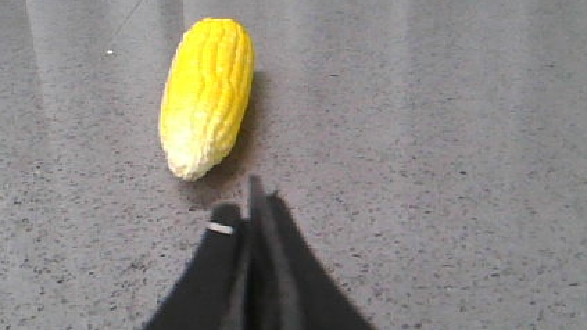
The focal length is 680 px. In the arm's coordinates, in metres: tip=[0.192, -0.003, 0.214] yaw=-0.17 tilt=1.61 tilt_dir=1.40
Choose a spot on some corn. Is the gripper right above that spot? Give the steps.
Corn: at (207, 94)
Spot straight below the gripper: below the image
Error right in the image ≈ -0.029 m
Error up in the image ≈ 0.233 m
Image right, in the arm's axes = (cos(yaw), sin(yaw)) = (cos(-0.17), sin(-0.17)) = (0.986, -0.169)
Image up, in the arm's axes = (-sin(yaw), cos(yaw)) = (0.169, 0.986)
Move = error right × image right + error up × image up = -0.029 × (0.986, -0.169) + 0.233 × (0.169, 0.986) = (0.011, 0.235) m
Target = tip + move = (0.192, -0.003) + (0.011, 0.235) = (0.203, 0.232) m
Distance to move = √(0.011² + 0.235²) = 0.235 m
Lined up (within 0.02 m)? 0.235 ≥ 0.02, so no
